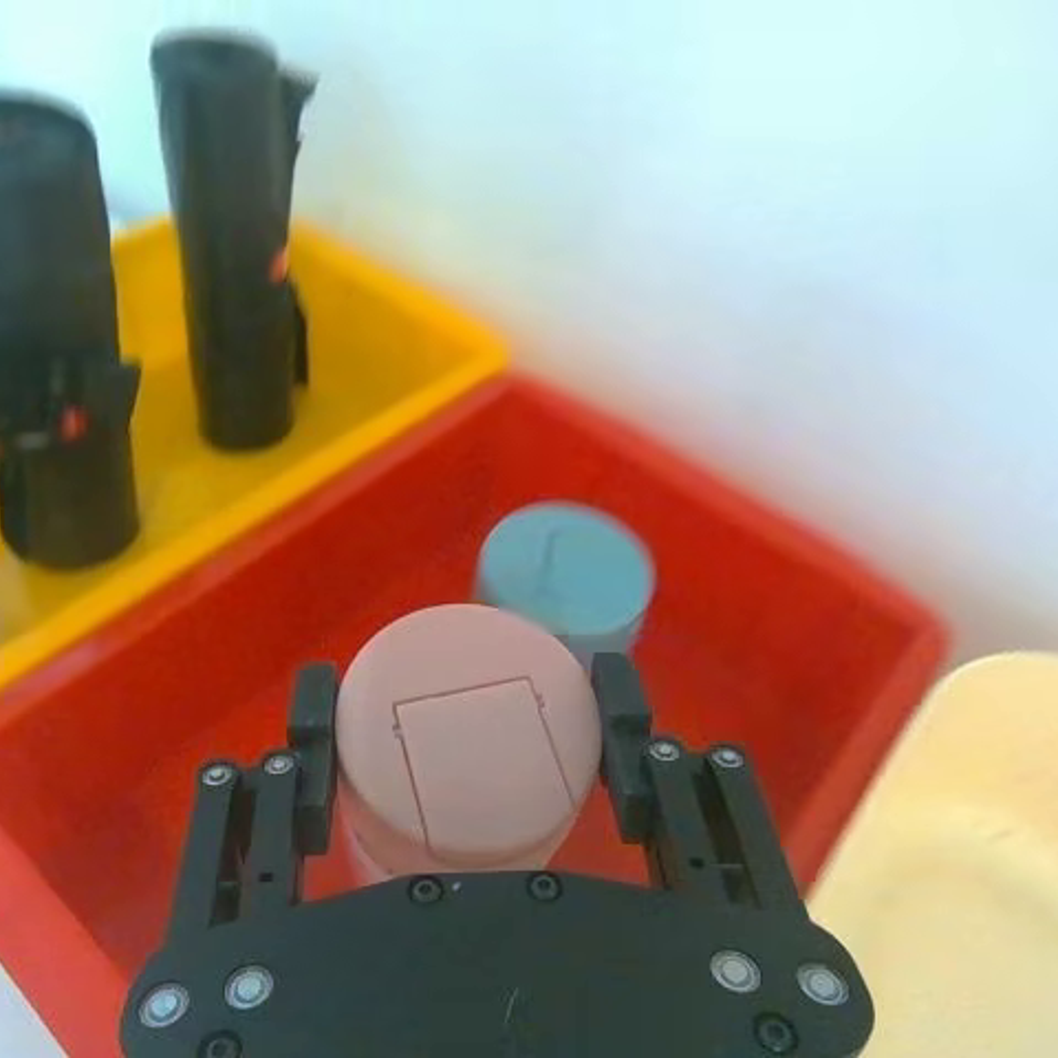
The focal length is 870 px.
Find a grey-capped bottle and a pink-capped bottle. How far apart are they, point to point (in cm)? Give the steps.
Grey-capped bottle: at (565, 578), depth: about 24.2 cm
Pink-capped bottle: at (455, 761), depth: about 15.6 cm
Gap across the image: about 4.3 cm
Depth gap = 24.2 - 15.6 = 8.6 cm
Straight-line distance = sqrt(gap across the image^2 + depth gap^2) = sqrt(4.3^2 + 8.6^2) = 9.6 cm
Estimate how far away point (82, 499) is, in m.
0.303
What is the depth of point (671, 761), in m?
0.149
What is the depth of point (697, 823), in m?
0.140
